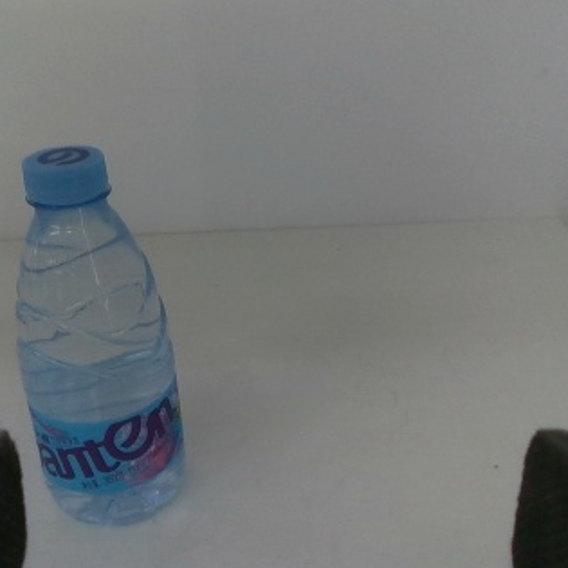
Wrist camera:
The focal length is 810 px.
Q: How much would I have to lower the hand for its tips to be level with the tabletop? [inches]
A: 7 inches
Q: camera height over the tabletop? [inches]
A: 10 inches
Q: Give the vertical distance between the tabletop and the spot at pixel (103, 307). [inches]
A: 4 inches
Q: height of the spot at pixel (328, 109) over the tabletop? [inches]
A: 4 inches
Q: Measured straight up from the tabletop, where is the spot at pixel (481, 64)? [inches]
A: 5 inches
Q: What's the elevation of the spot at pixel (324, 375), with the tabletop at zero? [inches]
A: 0 inches
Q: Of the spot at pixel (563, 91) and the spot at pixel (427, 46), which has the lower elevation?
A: The spot at pixel (563, 91)
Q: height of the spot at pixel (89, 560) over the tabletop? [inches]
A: 0 inches
